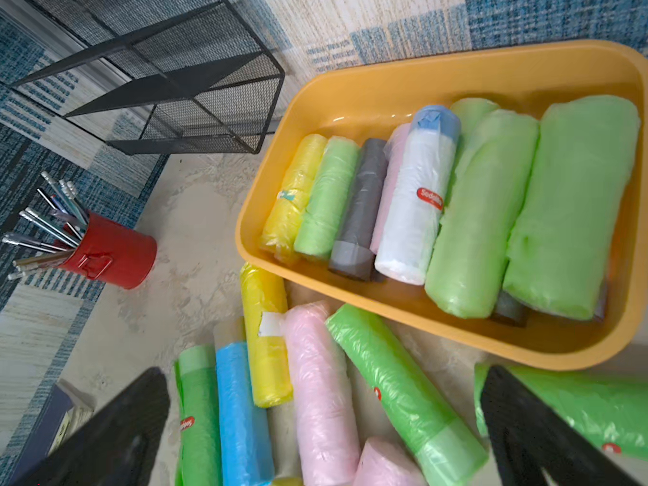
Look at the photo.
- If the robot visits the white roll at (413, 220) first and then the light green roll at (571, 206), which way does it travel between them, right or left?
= right
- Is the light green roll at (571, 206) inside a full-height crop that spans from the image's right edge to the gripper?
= yes
